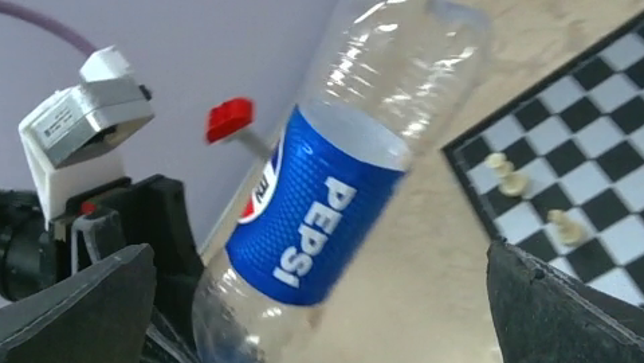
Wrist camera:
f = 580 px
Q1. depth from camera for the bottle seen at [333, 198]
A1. 22.9cm.

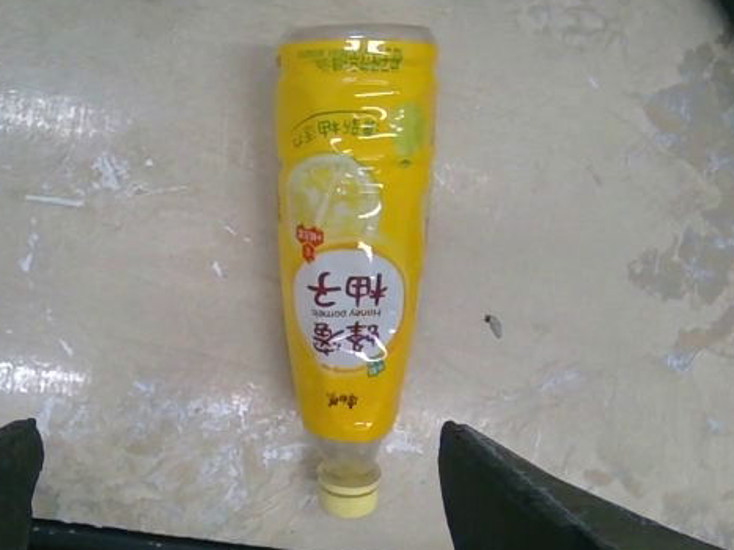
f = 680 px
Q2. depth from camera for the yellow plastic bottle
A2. 26.9cm.

